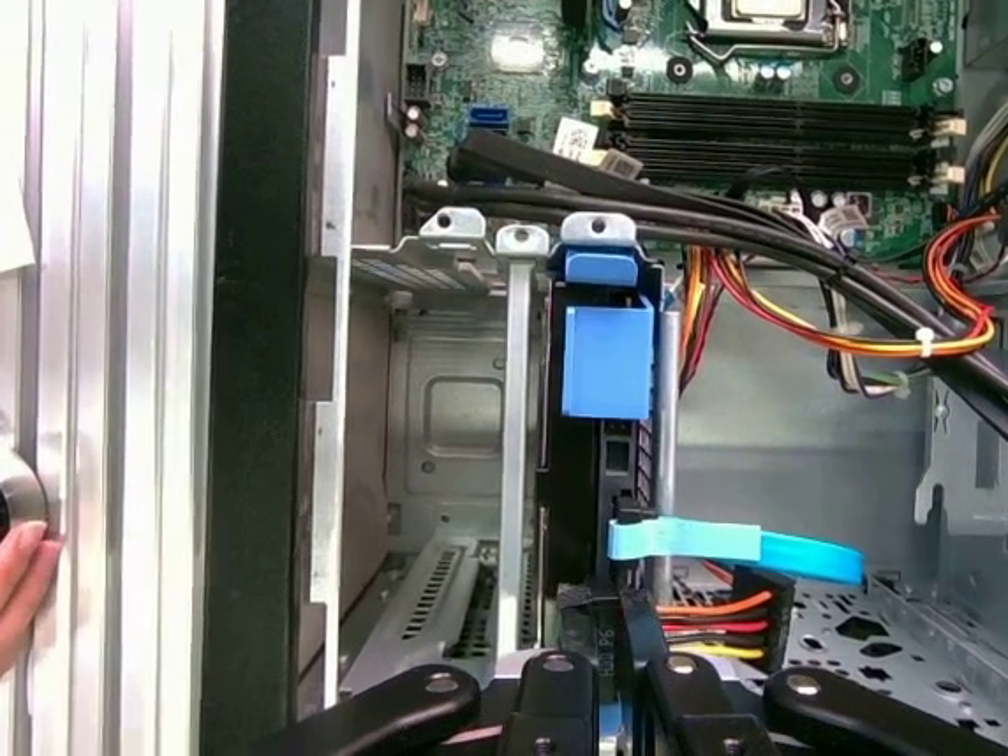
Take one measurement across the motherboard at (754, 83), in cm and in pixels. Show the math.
Physical span: about 24.3 cm
Opposite edges: (404, 83), (954, 83)
Span in the image = 954 - 404 = 550 px
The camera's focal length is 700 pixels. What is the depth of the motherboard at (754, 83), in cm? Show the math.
Depth = focal length * physical span / span in the image = 700 * 24.3 / 550 = 30.9 cm
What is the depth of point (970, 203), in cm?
29.9
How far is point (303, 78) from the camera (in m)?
0.147
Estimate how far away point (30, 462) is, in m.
0.316
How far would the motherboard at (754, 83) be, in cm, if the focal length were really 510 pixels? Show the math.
Depth = focal length * physical span / span in the image = 510 * 24.3 / 550 = 22.5 cm
